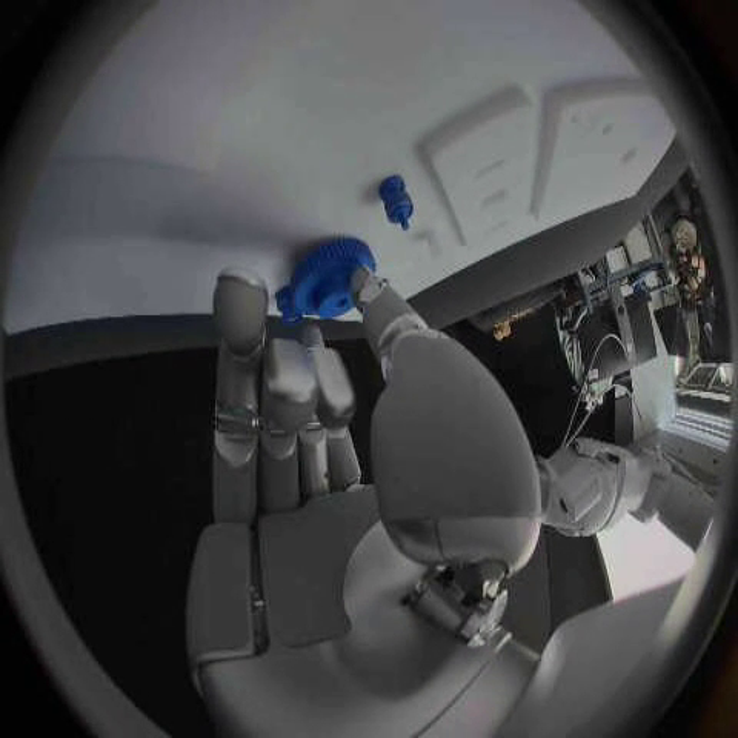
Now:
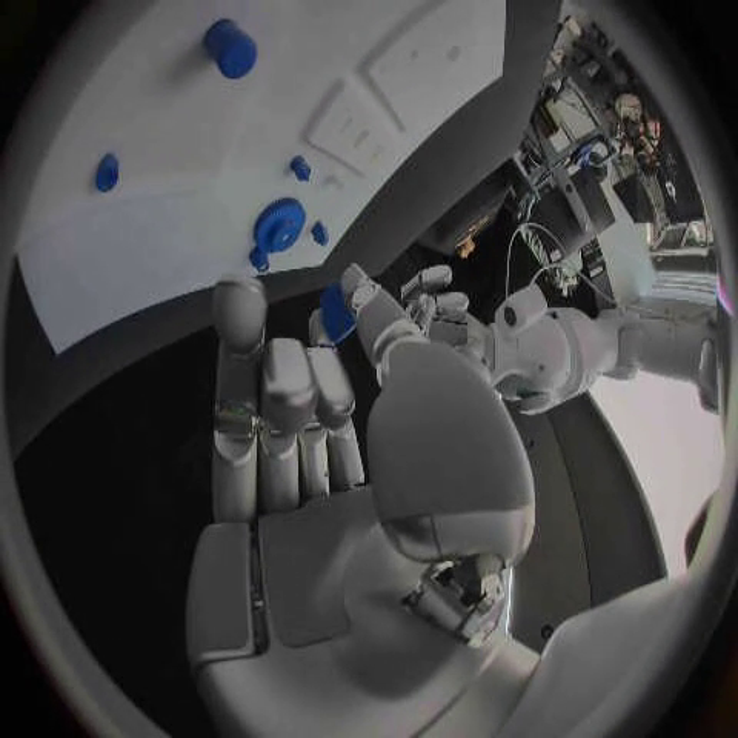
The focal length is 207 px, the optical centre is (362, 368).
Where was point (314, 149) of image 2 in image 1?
[428, 179]
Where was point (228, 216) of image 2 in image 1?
[248, 231]
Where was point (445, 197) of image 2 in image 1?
[514, 289]
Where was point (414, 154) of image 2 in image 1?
[520, 242]
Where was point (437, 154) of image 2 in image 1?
[537, 249]
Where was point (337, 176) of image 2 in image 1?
[436, 232]
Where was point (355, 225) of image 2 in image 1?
[422, 294]
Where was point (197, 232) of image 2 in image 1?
[188, 243]
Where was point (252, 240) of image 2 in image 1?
[285, 280]
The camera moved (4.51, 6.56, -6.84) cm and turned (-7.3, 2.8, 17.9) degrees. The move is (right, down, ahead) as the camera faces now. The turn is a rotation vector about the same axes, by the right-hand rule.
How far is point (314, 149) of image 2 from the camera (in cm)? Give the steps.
In image 1: (428, 179)
Lens distortion: too large to triangulate
Estimated depth ~ 14.3 cm
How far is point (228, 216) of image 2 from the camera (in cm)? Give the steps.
In image 1: (248, 231)
Lens distortion: too large to triangulate
Estimated depth ~ 14.1 cm
